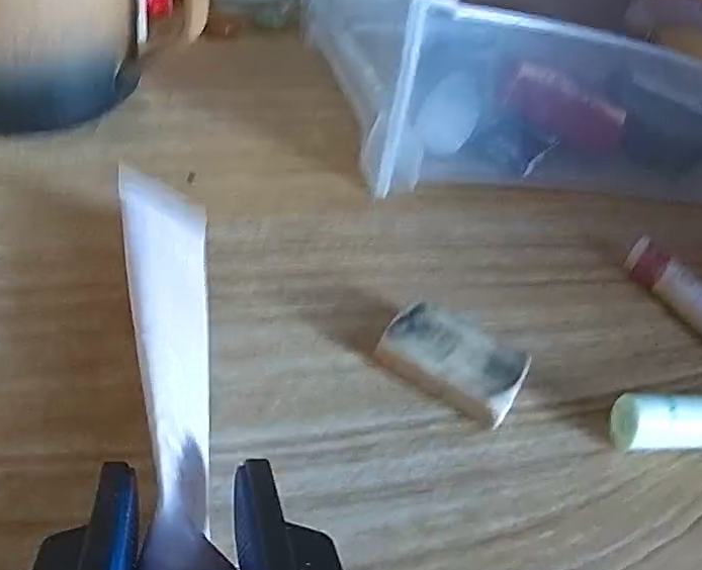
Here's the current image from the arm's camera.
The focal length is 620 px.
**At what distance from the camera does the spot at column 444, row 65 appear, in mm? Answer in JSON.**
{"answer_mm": 201}

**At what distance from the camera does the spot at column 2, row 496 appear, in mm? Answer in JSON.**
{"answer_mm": 121}

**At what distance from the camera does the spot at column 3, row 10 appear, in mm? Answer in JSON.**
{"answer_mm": 184}

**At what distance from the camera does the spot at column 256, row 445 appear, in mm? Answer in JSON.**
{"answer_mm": 148}

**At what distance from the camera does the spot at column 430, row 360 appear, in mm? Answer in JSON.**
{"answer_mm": 165}

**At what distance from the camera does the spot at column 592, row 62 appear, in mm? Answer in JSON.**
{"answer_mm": 212}

